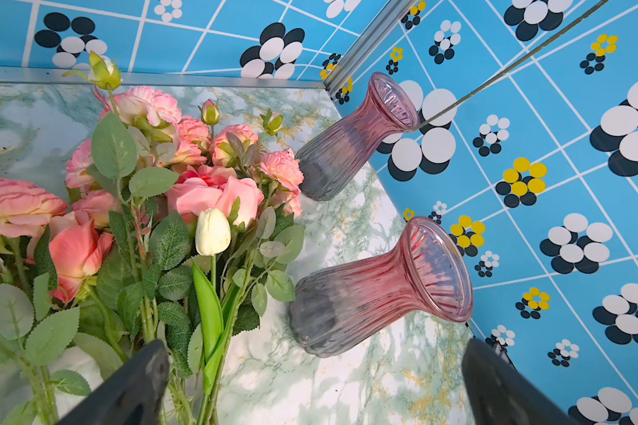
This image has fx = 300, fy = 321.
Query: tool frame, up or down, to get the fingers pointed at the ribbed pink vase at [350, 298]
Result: Down.
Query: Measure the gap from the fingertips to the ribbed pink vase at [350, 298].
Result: 25 cm.
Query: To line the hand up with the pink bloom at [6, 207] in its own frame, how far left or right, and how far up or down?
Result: 24 cm left / 3 cm down.
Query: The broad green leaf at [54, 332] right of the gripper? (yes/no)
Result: No.
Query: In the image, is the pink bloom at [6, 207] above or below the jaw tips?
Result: Above.
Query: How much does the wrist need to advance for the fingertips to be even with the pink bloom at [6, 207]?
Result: 14 cm.
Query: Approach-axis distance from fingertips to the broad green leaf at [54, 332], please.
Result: 10 cm.
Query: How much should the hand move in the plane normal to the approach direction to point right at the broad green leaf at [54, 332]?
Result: 21 cm left / 12 cm down.
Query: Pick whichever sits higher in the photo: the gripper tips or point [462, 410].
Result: The gripper tips.
